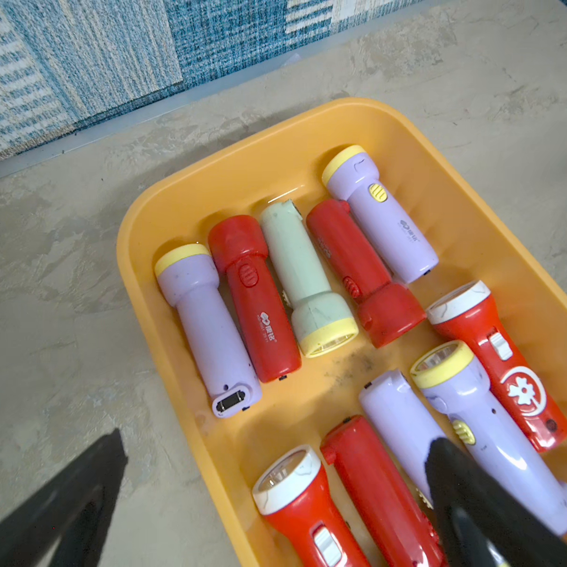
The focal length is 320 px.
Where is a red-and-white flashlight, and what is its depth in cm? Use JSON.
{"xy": [291, 493], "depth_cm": 18.9}
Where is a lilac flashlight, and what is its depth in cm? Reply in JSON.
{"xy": [184, 268], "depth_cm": 23.5}
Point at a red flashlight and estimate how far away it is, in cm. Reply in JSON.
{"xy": [389, 312], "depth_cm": 23.3}
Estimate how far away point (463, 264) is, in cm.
26.3
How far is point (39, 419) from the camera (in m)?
0.237
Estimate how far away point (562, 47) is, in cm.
39.6
